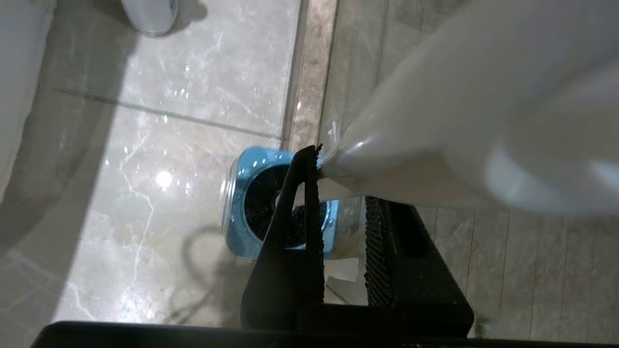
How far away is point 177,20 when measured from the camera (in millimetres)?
426

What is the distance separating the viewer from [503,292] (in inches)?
22.37

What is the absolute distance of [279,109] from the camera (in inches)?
18.04

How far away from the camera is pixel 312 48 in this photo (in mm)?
449

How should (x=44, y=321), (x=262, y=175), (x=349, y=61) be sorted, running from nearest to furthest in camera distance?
(x=262, y=175), (x=44, y=321), (x=349, y=61)

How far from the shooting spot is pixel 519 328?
57.2 cm

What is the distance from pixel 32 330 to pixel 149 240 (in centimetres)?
15.2

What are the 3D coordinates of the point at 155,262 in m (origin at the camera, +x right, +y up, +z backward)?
(-0.196, -0.111, -0.393)

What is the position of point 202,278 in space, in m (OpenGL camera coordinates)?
(-0.142, -0.136, -0.409)

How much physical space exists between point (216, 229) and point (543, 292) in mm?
624

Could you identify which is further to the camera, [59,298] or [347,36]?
[347,36]

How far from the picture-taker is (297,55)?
462 mm

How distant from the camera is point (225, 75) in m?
0.440

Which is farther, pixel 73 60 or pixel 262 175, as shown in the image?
pixel 73 60

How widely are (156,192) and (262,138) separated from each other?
15.6cm

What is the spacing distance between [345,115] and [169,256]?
30.8 centimetres

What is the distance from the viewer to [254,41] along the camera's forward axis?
45.7 cm

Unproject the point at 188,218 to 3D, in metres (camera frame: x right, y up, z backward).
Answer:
(-0.161, -0.057, -0.410)

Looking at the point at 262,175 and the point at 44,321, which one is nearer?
the point at 262,175

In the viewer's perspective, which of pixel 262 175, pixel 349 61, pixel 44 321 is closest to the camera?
pixel 262 175

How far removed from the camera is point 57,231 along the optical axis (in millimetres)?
366

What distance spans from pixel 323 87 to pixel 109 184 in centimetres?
30.6

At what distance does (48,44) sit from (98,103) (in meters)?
0.090
